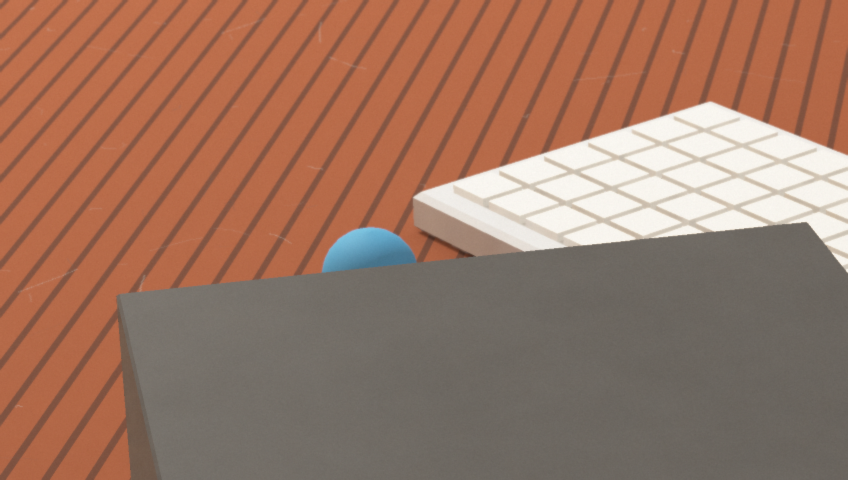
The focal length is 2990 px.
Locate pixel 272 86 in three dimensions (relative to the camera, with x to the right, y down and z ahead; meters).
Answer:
(-0.057, -0.057, 1.116)

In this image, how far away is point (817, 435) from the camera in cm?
65.2

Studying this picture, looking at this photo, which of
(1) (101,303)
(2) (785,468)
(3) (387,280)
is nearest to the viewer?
(2) (785,468)

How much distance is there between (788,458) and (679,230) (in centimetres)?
29.6

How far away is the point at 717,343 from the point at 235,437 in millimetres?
117

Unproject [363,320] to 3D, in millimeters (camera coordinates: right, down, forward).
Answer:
(-14, 19, 716)

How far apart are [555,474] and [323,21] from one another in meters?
0.564

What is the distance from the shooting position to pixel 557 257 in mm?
746

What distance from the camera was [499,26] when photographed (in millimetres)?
1170

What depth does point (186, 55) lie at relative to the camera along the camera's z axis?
3.778 feet

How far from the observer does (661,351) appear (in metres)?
0.694

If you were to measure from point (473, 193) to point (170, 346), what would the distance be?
276 millimetres

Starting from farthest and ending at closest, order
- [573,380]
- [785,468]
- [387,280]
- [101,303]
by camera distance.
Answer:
[101,303]
[387,280]
[573,380]
[785,468]

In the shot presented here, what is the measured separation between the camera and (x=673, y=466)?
64.1cm

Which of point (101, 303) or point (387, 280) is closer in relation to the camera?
point (387, 280)

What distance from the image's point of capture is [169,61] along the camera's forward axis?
114.6cm

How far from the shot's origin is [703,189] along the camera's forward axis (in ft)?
3.180

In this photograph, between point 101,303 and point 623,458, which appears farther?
point 101,303

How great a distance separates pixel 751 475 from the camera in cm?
63.6

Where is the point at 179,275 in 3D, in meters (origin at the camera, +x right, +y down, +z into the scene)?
(-0.078, 0.011, 0.958)

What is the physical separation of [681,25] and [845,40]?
0.065 m

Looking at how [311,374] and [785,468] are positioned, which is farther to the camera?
[311,374]

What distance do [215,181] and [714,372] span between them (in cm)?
37.8
